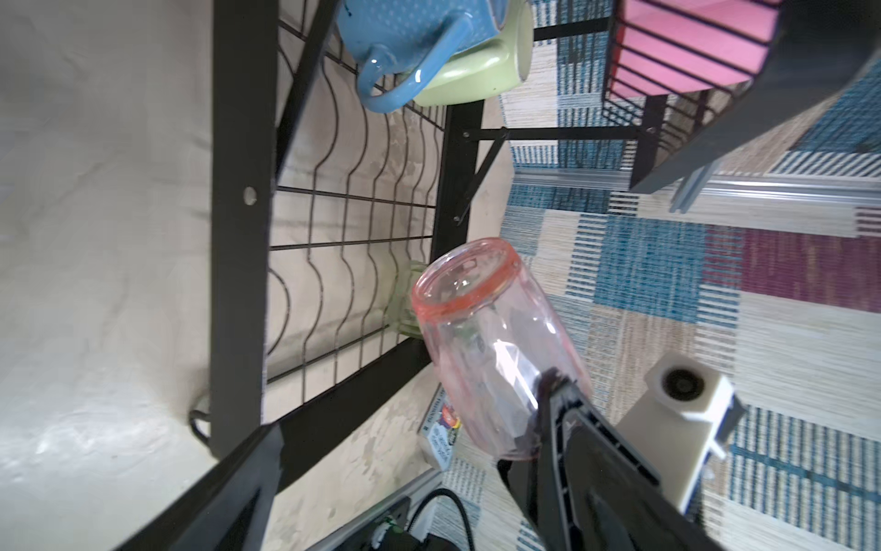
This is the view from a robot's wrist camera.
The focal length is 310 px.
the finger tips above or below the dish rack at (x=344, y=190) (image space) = Below
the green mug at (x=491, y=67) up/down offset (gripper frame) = Up: 4.4 inches
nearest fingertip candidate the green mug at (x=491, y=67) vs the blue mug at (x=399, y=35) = The blue mug
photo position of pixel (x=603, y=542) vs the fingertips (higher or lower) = Lower
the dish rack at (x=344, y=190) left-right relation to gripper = Left
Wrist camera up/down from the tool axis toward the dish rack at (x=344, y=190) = Up
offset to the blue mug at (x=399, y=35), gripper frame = Left: 0.7 inches / up: 4.9 inches / forward: 7.3 inches
